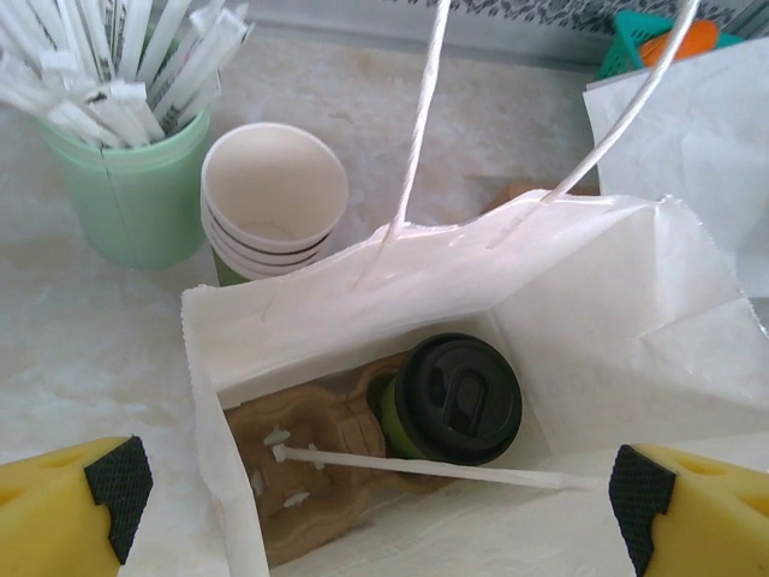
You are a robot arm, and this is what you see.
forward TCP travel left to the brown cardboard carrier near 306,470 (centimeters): 20
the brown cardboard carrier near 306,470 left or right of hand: left
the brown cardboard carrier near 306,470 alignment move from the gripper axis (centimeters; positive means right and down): -6, 21
